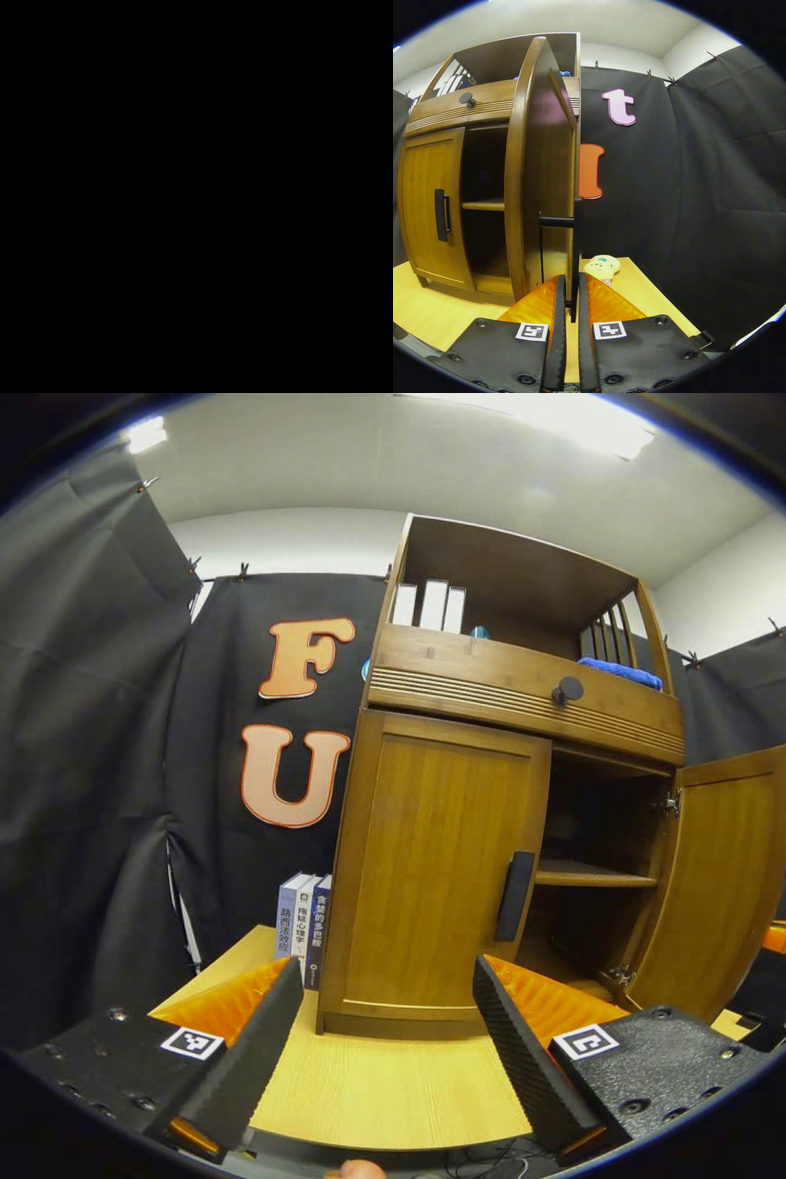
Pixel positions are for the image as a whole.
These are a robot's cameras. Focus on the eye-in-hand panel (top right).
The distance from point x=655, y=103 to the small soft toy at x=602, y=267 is 1121 millimeters.
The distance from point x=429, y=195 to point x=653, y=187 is 993 millimeters.
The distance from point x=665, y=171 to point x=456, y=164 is 975 millimeters.
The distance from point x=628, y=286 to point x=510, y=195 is 679 millimeters.
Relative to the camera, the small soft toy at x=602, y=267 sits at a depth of 682 millimeters.
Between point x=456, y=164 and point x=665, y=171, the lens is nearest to point x=456, y=164.
